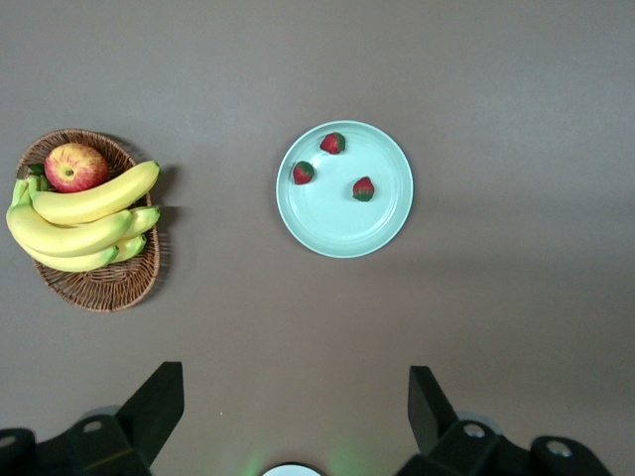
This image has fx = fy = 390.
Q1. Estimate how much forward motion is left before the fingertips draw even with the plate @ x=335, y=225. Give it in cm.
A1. 42.8 centimetres.

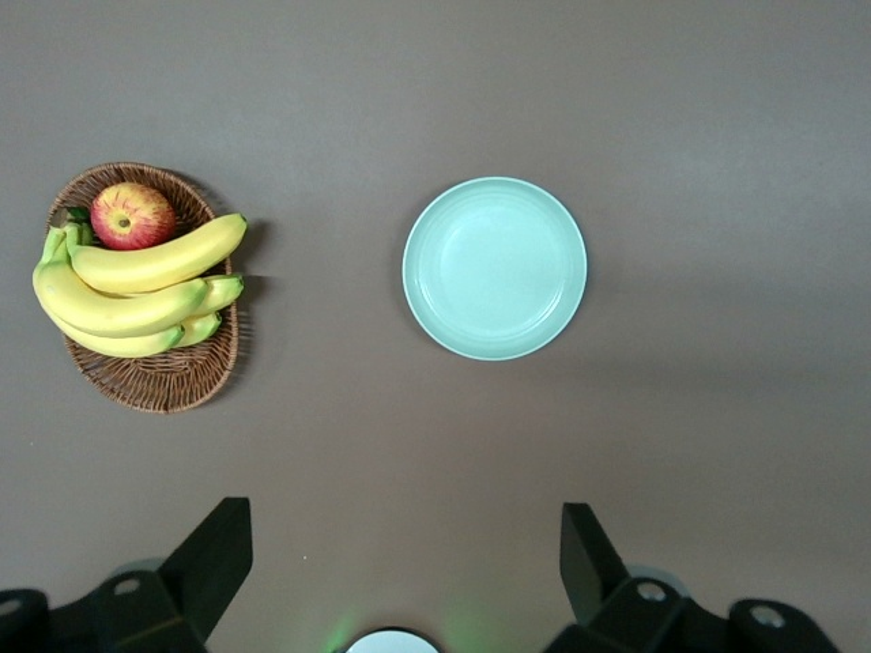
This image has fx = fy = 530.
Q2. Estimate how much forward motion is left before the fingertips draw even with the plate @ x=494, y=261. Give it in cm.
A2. 43.1 centimetres.

